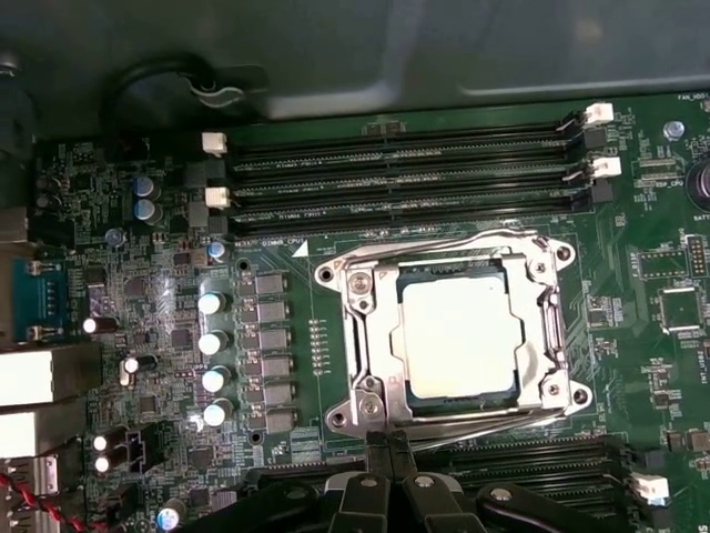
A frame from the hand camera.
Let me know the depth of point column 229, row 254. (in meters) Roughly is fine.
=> 0.17 meters
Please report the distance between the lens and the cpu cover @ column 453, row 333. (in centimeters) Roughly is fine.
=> 16 centimeters
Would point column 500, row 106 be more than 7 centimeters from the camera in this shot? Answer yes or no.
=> yes
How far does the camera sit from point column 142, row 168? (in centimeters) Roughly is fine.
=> 17 centimeters
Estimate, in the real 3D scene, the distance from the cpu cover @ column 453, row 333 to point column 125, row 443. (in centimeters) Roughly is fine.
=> 12 centimeters
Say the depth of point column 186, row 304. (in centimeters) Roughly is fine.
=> 17 centimeters
